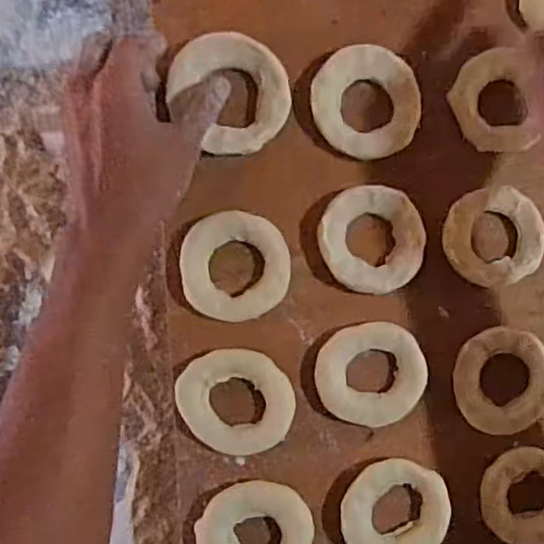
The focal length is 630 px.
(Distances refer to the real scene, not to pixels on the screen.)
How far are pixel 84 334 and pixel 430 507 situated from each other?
262mm

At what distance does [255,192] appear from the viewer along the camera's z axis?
0.470m

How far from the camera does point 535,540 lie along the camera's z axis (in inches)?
16.68

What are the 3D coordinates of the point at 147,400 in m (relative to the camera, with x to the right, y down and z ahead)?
(-0.095, 0.101, 0.505)

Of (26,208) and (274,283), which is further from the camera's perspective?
(26,208)

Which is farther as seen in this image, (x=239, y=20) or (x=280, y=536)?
(x=239, y=20)

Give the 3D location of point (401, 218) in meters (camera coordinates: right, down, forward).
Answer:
(0.095, -0.038, 0.459)

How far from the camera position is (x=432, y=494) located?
43.3 cm

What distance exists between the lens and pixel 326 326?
0.464 metres

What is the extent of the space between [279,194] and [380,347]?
0.432 feet

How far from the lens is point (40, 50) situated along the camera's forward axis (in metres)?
0.545

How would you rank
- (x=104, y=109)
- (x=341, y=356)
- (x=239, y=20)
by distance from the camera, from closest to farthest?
(x=104, y=109) < (x=341, y=356) < (x=239, y=20)

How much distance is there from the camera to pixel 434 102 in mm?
482

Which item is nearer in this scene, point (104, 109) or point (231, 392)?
point (104, 109)

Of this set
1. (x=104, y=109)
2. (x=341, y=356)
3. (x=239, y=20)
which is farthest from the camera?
(x=239, y=20)

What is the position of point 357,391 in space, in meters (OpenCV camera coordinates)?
(0.063, 0.087, 0.451)

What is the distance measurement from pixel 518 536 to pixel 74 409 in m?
0.321

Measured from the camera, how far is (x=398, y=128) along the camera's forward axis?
472 millimetres

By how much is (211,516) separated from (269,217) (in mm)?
214

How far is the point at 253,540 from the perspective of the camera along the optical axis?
43.4cm

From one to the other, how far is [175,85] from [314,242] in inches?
5.45

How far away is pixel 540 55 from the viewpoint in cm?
45.7

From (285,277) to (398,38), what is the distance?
0.631 ft
